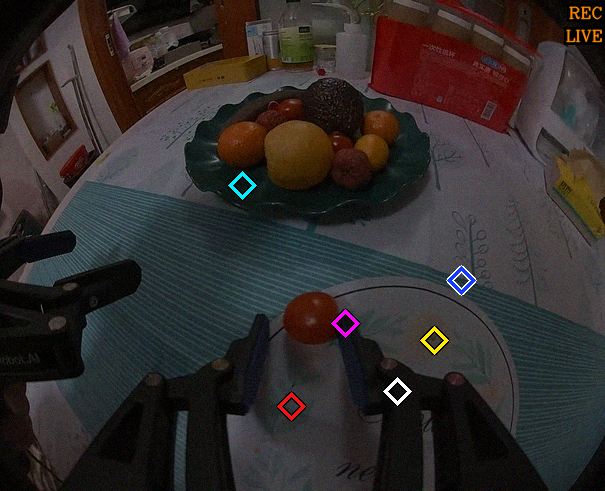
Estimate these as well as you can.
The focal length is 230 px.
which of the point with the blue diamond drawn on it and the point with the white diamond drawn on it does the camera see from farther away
The point with the blue diamond drawn on it

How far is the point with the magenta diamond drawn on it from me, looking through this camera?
10.8 cm

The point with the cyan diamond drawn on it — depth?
17.6 cm

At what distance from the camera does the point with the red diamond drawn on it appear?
10.5 cm

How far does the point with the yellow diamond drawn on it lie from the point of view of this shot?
11.8 cm

